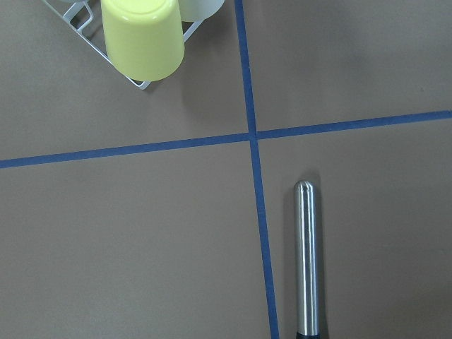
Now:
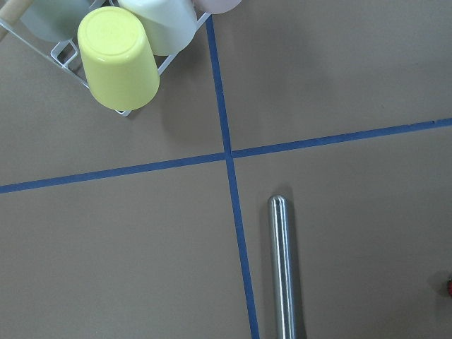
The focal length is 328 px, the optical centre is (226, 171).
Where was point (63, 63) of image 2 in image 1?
[76, 29]
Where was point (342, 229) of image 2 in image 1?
[372, 219]
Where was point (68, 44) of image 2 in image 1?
[83, 7]
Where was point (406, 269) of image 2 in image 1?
[437, 264]
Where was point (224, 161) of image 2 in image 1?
[247, 142]
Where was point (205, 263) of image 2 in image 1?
[224, 249]
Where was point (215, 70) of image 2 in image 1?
[242, 43]
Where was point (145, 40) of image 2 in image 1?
[175, 1]
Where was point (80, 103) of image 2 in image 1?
[94, 73]
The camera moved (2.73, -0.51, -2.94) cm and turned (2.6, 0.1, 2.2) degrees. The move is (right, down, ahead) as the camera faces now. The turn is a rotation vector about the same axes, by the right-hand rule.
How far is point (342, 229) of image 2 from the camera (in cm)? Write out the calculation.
Match in image 1: (372, 219)
Lens distortion: small
Corrected for the turn = (372, 219) rotated by (-2.6, -0.1, -2.2) degrees = (374, 229)
Parallax in x = 374 - 342 = 32 px
Pixels from centre = 374 - 226 = 148 px
Depth = (focal length * move right - pixels from centre * move ahead) / parallax = (328 * 2.73 - 148 * (-2.94)) / 32 = (895.44 - (-435.12)) / 32 = 1330.56 / 32 = 41.6 cm
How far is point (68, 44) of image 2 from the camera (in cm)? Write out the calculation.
Match in image 1: (83, 7)
Lens distortion: small
Corrected for the turn = (83, 7) rotated by (-2.6, -0.1, -2.2) degrees = (80, 31)
Parallax in y = 31 - 44 = -13 px
Pixels from centre = 31 - 171 = -140 px
Depth = (focal length * move down - pixels from centre * move ahead) / parallax = (328 * (-0.51) - (-140) * (-2.94)) / (-13) = (-167.28 - 411.6) / (-13) = -578.88 / (-13) = 44.5 cm
